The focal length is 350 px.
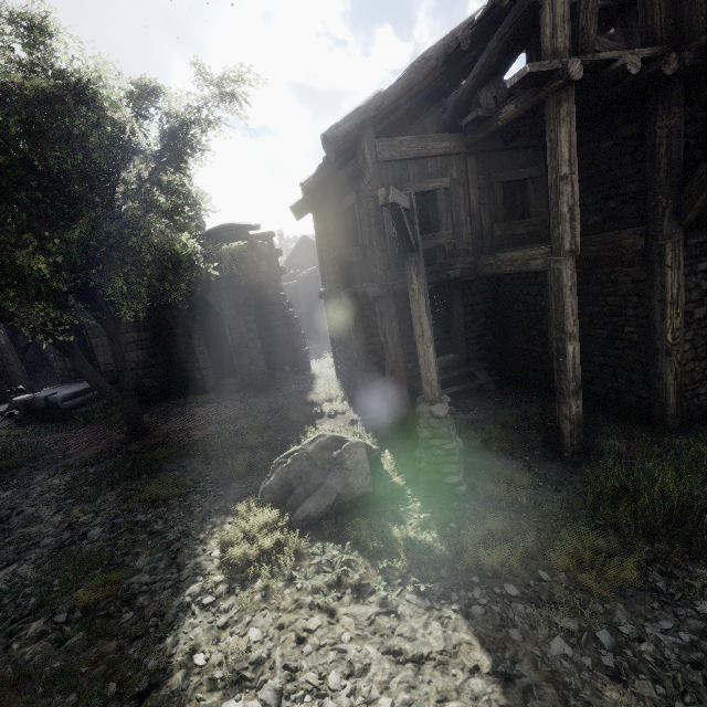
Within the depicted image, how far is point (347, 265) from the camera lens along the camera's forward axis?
9.80 m

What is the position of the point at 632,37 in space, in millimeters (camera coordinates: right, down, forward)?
(6621, -7512, 8391)

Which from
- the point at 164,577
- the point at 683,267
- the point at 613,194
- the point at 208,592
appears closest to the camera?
the point at 208,592

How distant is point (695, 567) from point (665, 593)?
26.5 inches

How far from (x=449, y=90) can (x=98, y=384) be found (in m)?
13.0

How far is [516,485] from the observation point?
639 centimetres

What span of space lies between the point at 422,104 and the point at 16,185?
9640mm

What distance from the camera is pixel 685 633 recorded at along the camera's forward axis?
3.63 m

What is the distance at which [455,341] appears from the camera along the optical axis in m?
11.3

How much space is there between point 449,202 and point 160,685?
919cm

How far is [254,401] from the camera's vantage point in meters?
13.2

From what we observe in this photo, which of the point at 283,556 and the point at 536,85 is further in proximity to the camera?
the point at 536,85

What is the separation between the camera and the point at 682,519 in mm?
4859

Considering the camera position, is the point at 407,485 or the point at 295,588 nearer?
the point at 295,588

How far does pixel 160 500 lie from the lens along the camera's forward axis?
716cm

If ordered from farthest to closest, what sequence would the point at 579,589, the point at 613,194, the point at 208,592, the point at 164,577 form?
the point at 613,194, the point at 164,577, the point at 208,592, the point at 579,589

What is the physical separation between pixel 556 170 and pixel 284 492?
23.6 ft

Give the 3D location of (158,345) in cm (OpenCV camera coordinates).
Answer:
(-883, -38, 1602)

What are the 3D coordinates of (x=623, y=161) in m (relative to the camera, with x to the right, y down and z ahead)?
(5.32, -3.77, 6.96)

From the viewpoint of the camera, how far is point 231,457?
326 inches

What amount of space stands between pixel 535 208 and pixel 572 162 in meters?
2.97

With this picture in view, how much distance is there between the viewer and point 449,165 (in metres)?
7.92

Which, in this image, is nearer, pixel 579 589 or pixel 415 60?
pixel 579 589
